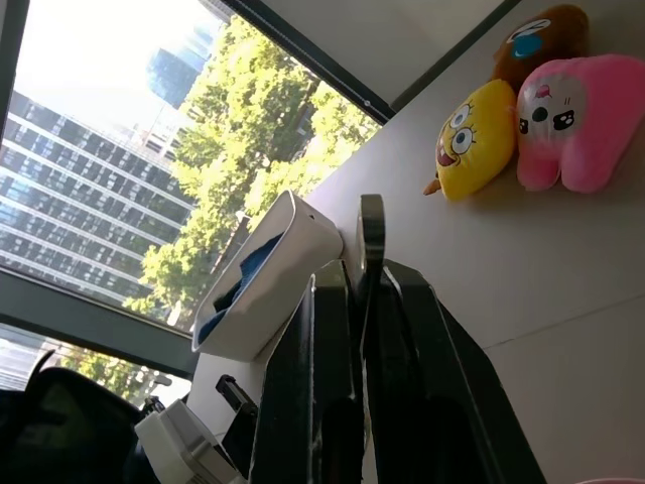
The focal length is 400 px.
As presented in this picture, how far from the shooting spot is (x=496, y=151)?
0.32 metres

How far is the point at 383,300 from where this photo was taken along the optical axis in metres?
0.08

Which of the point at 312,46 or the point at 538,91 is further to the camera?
the point at 312,46

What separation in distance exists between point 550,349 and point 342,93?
616 mm

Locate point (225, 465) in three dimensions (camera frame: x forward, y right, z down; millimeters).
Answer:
(203, -48, 113)

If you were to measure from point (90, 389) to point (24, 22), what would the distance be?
33.82 inches

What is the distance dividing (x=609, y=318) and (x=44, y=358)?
1255 millimetres

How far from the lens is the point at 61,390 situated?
103.8 cm

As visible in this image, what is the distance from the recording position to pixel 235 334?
556mm

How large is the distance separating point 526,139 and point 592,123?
5.0 cm

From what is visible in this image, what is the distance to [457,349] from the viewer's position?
6.5 cm

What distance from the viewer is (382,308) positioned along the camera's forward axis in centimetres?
7.5

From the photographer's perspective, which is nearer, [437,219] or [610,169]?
[610,169]

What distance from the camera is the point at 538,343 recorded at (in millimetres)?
260

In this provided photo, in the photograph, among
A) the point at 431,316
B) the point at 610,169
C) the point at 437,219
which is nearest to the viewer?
the point at 431,316

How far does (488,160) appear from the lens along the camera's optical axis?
327mm

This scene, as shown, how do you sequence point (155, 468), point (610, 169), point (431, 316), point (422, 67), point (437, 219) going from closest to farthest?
point (431, 316) < point (155, 468) < point (610, 169) < point (437, 219) < point (422, 67)

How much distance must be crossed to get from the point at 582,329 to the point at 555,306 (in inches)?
0.88

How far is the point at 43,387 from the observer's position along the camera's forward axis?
103.1 centimetres

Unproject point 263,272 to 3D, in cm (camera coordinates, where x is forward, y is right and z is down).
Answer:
(50.3, -7.0, 3.5)

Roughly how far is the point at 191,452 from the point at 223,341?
37.8 centimetres

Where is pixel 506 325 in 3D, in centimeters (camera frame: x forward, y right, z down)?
(28.4, 13.4, 5.7)

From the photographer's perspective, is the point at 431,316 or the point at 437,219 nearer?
the point at 431,316
